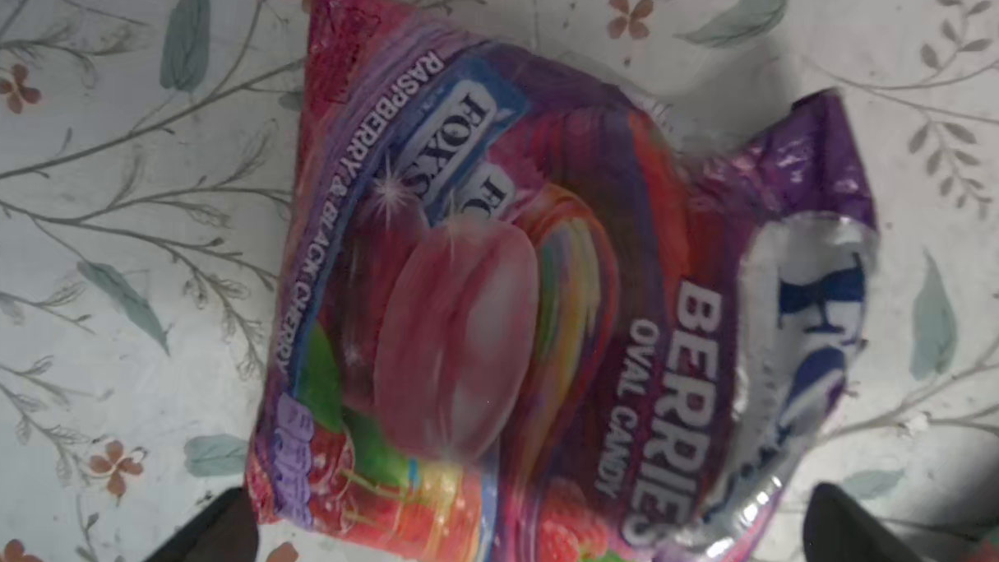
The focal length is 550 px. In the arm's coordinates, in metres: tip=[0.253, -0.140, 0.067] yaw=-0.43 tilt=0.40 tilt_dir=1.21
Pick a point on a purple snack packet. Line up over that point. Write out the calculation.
Purple snack packet: at (507, 290)
Spot straight below the gripper: (528, 480)
Offset right in the image ~ -0.004 m
Offset up in the image ~ 0.035 m
Image right, in the arm's axes = (cos(yaw), sin(yaw)) = (cos(-0.43), sin(-0.43)) = (0.909, -0.417)
Image up, in the arm's axes = (-sin(yaw), cos(yaw)) = (0.417, 0.909)
Move = offset right * image right + offset up * image up = -0.004 * (0.909, -0.417) + 0.035 * (0.417, 0.909) = (0.011, 0.033) m
Target = tip + move = (0.253, -0.140) + (0.011, 0.033) = (0.264, -0.107) m
Length of the move = sqrt(0.011**2 + 0.033**2) = 0.035 m
Lined up already (within 0.02 m)? 0.035 >= 0.02, so no
